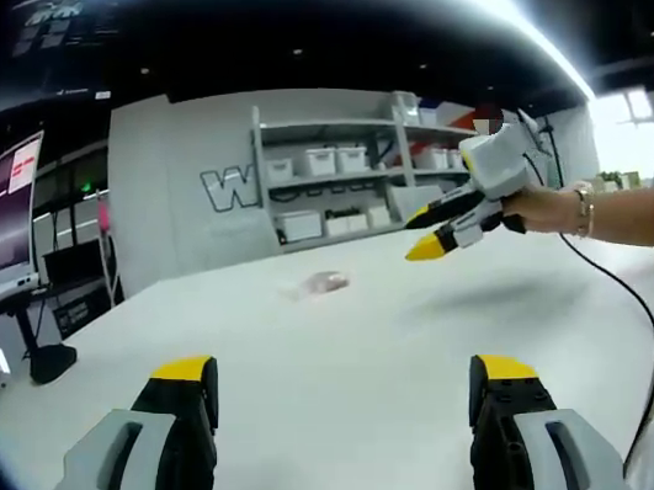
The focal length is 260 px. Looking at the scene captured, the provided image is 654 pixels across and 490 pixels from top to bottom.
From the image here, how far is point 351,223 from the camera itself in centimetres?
297.9

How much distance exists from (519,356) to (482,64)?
175.18 inches

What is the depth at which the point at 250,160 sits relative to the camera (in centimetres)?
292.8

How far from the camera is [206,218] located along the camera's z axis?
2707 millimetres

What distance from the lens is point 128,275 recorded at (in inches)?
87.53

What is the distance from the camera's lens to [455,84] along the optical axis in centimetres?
337.8

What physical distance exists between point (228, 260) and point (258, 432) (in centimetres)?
132.2

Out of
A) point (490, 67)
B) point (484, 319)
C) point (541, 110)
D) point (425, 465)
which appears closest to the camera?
point (425, 465)

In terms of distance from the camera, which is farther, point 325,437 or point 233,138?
point 233,138

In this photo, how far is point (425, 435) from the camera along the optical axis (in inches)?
4.29

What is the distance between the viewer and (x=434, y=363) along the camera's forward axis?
179 millimetres

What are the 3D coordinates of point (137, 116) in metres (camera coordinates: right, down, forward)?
(-2.326, -1.550, 2.247)

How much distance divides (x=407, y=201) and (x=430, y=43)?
267.8cm

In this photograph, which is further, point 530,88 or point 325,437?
point 530,88

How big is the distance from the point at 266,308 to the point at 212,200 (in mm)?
2700

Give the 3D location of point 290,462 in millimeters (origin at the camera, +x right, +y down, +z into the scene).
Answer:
(-23, 119, 105)

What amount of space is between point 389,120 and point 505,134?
11.082 ft

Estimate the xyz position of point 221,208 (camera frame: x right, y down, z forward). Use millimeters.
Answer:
(-1211, -414, 2788)

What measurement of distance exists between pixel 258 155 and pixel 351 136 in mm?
1364

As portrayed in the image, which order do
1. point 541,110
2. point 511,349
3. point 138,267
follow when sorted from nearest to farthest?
point 511,349 → point 138,267 → point 541,110

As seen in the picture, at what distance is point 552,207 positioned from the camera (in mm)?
221

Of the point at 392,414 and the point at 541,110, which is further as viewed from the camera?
the point at 541,110

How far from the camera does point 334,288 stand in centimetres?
45.7
